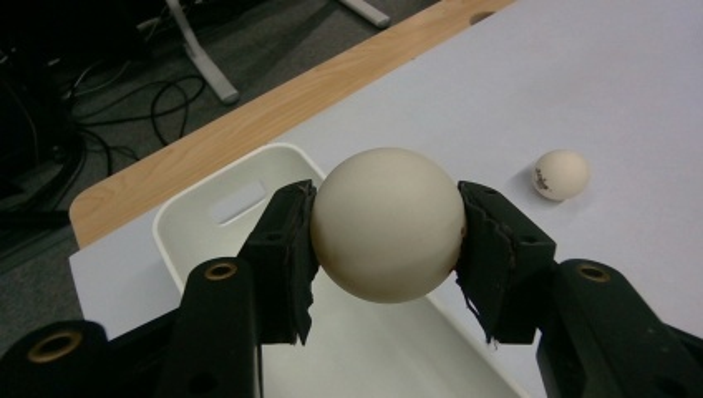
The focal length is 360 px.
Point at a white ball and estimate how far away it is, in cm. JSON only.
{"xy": [388, 219], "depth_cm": 8.5}
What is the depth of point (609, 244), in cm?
26.5
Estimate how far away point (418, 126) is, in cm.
35.4
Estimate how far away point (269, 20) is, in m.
1.69
